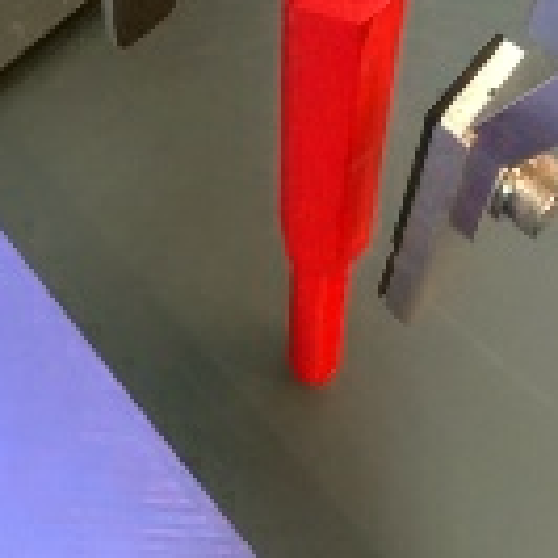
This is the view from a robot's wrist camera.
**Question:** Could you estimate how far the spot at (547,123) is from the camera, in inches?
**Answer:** About 3.9 in.

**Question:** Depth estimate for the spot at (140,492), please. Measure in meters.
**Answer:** About 0.121 m.

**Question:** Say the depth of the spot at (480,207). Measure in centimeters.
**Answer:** About 11.2 cm.

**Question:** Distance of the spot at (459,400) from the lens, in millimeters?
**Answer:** About 191 mm.

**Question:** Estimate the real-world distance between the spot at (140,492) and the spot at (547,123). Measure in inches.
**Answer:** About 3.3 in.

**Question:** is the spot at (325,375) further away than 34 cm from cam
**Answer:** No.

